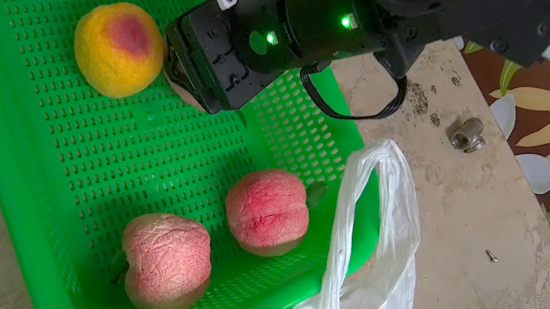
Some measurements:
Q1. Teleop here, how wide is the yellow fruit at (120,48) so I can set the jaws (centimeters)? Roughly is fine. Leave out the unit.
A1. 7

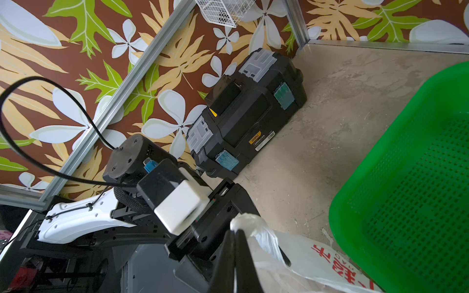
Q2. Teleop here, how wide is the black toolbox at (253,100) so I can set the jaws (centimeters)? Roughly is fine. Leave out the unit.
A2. 25

